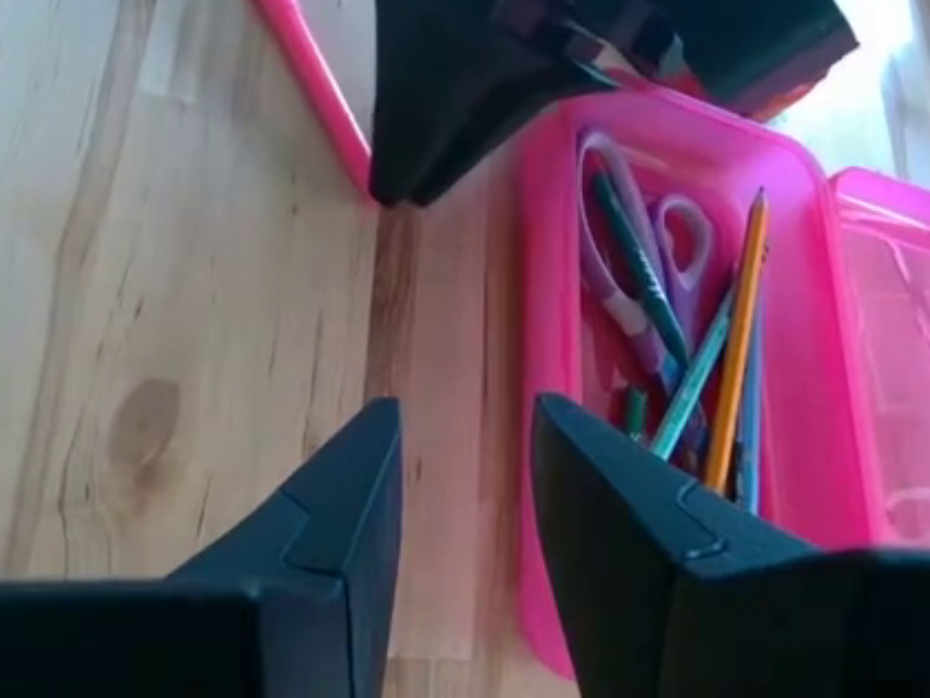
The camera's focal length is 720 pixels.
If the gripper swept sideways toward the orange pencil at <758, 229>, which of its sides, right or left, would the gripper reach first, as seen from the camera? Answer in JSON.
=> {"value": "left"}
Starting from the middle of the photo, should the arm slide right or left to avoid the teal pencil at <703, 364>? Answer in JSON.
=> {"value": "left"}
If y grows downward from the top of the photo, does the teal pencil at <703, 364> have a bigger y than the orange pencil at <758, 229>? Answer in JSON.
=> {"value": "yes"}
